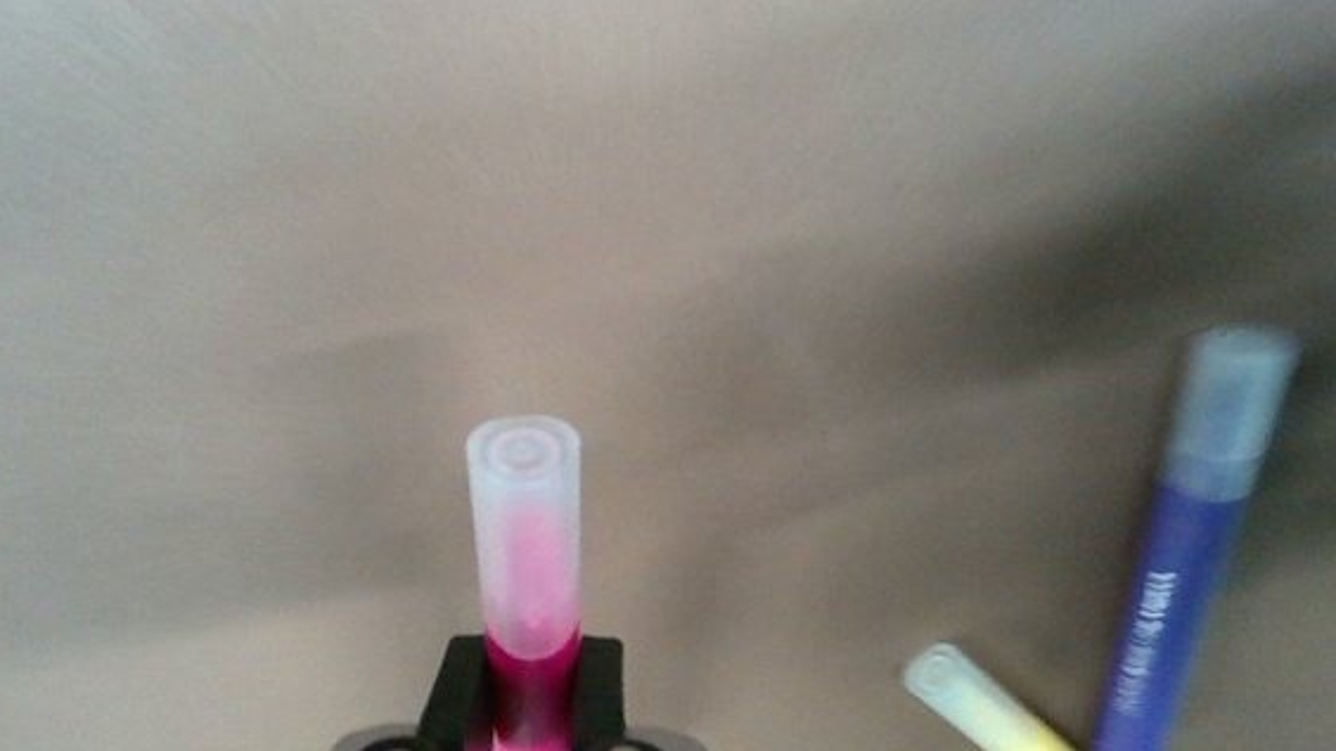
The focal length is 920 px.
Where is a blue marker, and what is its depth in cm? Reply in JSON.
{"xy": [1237, 363], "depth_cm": 18.6}
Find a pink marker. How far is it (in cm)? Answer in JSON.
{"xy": [522, 458], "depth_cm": 12.9}
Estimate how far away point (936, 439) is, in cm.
20.2
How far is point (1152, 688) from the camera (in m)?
0.23
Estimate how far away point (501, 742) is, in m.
0.16
